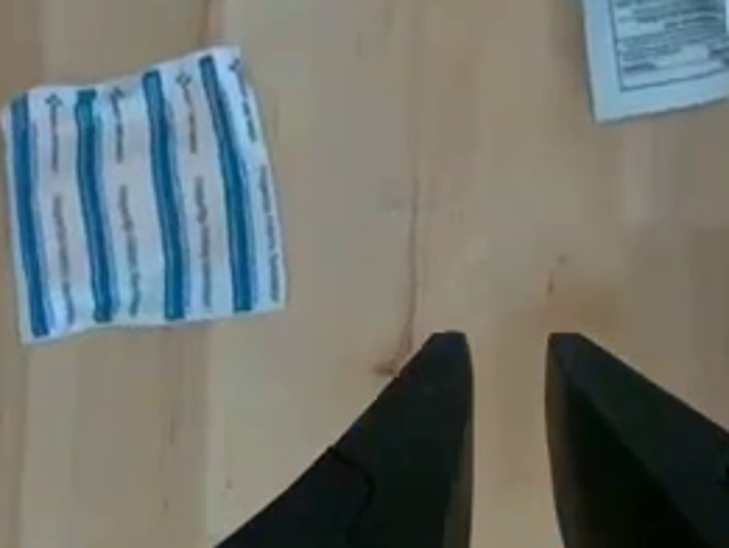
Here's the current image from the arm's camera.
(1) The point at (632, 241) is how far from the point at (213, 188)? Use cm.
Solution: 9.6 centimetres
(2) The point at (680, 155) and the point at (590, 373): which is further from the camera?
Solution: the point at (680, 155)
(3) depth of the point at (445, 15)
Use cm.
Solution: 20.6 centimetres
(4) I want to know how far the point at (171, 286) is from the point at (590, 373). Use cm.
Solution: 14.1 centimetres
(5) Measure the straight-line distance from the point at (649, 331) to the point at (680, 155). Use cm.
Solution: 3.9 centimetres
